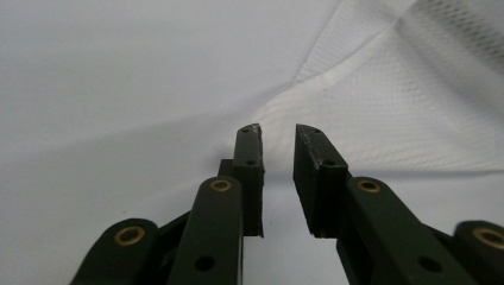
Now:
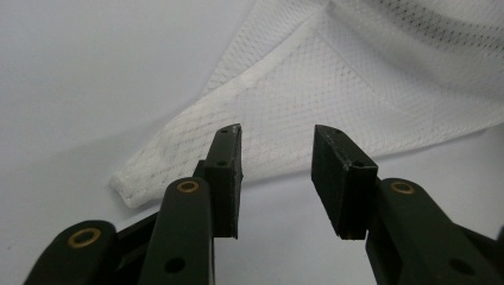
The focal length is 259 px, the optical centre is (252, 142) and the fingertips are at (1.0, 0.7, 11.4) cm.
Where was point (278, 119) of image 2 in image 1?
[349, 123]
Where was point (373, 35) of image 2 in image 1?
[437, 57]
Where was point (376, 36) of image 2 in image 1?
[440, 58]
